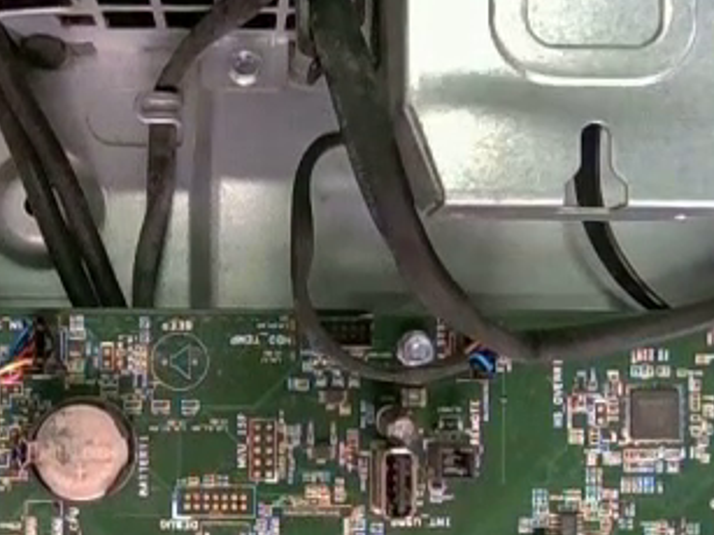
depth order pixel column 710, row 43 vs pixel column 208, row 177 - farther ... pixel column 208, row 177
which nearer pixel column 73, row 82 vs pixel column 650, row 52 ... pixel column 650, row 52
pixel column 438, row 452 depth (from camera) ... 19.1 cm
pixel column 336, row 96 distance from lens ... 13.0 cm
